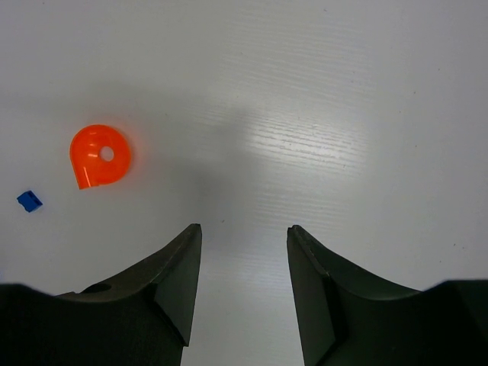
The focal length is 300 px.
To line up with the gripper, the blue lego at x=27, y=198 should be shifted sideways, as seen in the image, to the right.
On the horizontal axis of the image, the gripper is positioned relative to the round orange plastic dish at x=94, y=171 on the right.
